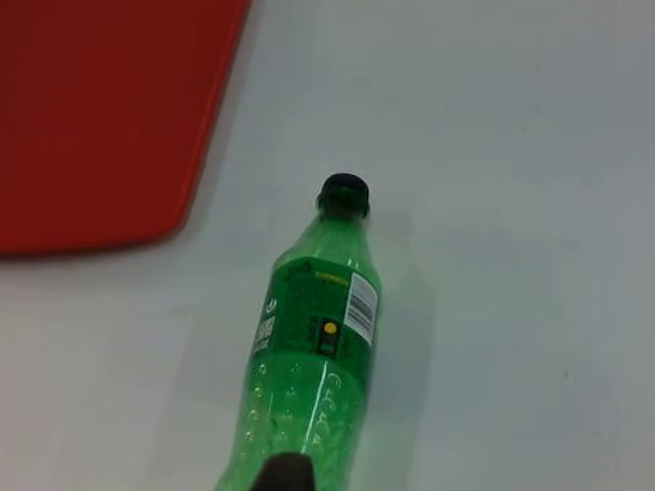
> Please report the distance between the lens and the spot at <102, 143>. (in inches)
Approximately 23.9 in
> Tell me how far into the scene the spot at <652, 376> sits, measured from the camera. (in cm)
Approximately 44.9 cm
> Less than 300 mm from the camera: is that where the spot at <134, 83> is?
No
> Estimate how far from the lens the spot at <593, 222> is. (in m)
Approximately 0.525 m
